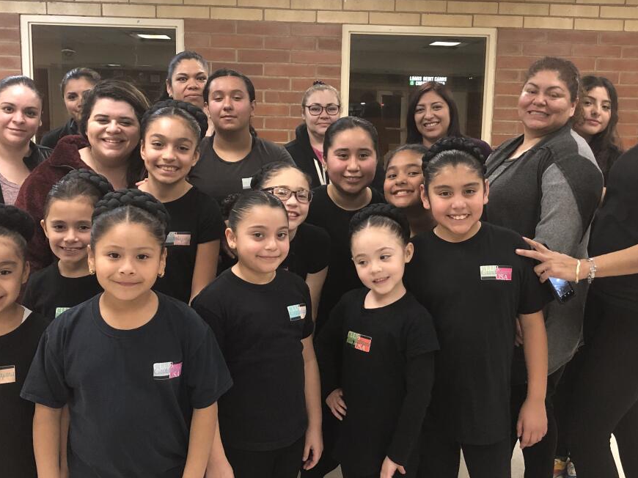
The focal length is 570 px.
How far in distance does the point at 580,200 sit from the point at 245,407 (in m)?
1.12

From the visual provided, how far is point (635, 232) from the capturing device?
163 centimetres

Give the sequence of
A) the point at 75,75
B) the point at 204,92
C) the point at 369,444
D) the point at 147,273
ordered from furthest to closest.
the point at 75,75, the point at 204,92, the point at 369,444, the point at 147,273

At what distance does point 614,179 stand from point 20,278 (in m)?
1.68

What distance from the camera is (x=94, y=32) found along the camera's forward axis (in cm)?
468

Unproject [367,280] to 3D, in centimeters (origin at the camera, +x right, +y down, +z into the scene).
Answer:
(13, 11, 155)

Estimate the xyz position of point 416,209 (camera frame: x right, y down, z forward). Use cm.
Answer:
(33, -10, 188)

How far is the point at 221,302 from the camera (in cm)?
149

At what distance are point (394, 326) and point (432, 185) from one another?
0.41m

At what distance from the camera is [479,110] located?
4922mm

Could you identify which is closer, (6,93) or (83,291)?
(83,291)

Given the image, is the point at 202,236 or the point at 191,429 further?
the point at 202,236

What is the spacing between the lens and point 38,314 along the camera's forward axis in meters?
1.46

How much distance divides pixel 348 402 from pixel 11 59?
443 cm

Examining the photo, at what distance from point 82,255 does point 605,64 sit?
15.7ft

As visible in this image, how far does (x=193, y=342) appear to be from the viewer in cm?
136

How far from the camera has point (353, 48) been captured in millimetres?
4782

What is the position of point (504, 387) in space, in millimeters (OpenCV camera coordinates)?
(523, 418, 1599)

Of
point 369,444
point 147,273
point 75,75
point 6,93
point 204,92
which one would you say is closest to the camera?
point 147,273

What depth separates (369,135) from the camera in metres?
1.95

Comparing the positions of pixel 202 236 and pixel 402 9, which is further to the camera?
pixel 402 9

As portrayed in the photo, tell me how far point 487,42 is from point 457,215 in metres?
3.74

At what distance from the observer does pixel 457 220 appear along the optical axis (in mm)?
1566
